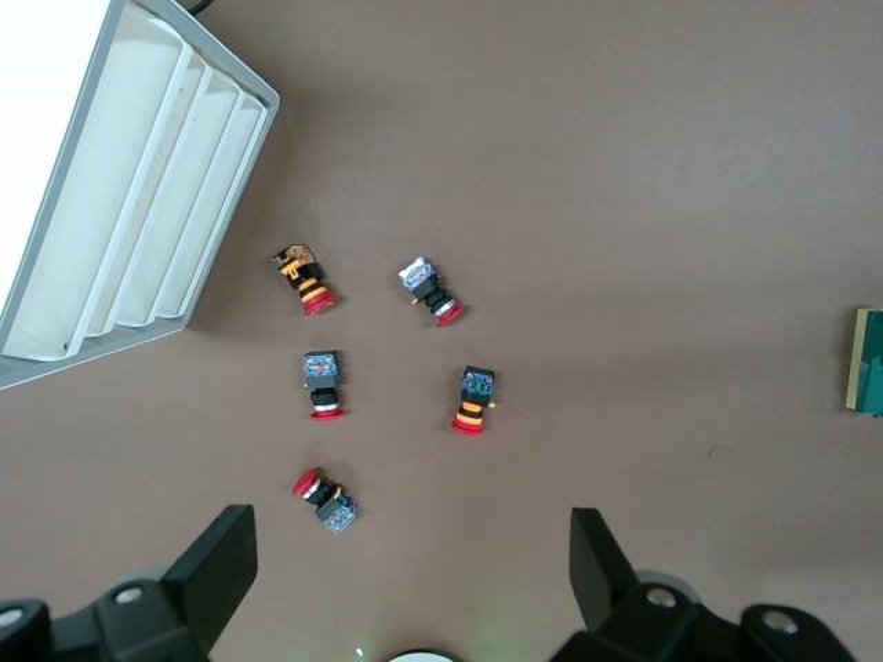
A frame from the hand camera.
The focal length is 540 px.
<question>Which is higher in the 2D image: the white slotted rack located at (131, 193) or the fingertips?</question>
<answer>In the 2D image, the white slotted rack located at (131, 193) appears higher than the fingertips.</answer>
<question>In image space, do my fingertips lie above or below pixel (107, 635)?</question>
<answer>The fingertips appear above pixel (107, 635) in the image.</answer>
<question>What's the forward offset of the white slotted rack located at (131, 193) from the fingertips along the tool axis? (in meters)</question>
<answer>Approximately 0.257 m.</answer>
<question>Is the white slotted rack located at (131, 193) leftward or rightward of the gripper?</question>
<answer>Pretty sure it's left.</answer>
